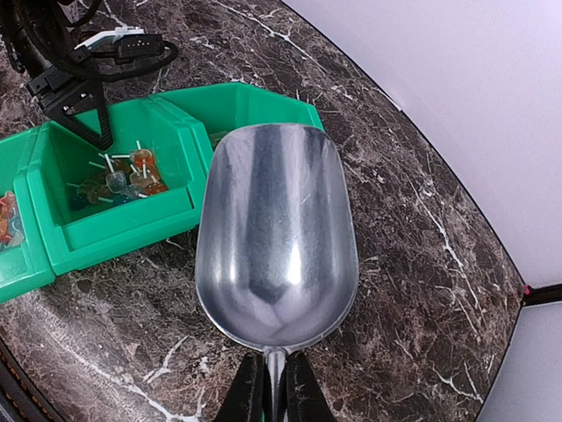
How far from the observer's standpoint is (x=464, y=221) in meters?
0.493

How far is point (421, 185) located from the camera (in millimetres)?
477

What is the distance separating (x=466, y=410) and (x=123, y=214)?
23.14 inches

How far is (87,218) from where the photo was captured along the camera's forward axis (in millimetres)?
168

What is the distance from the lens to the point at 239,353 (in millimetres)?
307

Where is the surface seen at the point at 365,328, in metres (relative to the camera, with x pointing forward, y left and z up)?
(0.363, -0.122, -0.153)

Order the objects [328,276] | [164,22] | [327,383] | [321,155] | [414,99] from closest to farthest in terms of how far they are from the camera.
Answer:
[328,276]
[321,155]
[327,383]
[164,22]
[414,99]

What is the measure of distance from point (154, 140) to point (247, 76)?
0.224m

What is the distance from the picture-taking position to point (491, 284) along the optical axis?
0.471 m

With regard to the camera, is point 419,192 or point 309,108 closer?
point 309,108

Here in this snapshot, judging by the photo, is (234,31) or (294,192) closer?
(294,192)

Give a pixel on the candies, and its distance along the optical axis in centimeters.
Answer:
(123, 171), 28.3 centimeters

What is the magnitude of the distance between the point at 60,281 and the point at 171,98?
0.239 metres

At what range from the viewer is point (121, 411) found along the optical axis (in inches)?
9.63

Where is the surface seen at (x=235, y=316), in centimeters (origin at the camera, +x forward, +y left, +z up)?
(9.4, 1.2, -3.4)

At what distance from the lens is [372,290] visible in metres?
0.383

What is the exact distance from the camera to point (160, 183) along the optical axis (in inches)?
10.91

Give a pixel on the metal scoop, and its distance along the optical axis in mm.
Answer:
(277, 237), 109 mm

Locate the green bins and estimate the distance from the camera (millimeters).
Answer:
(114,224), 176 millimeters

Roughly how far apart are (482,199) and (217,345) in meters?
0.563
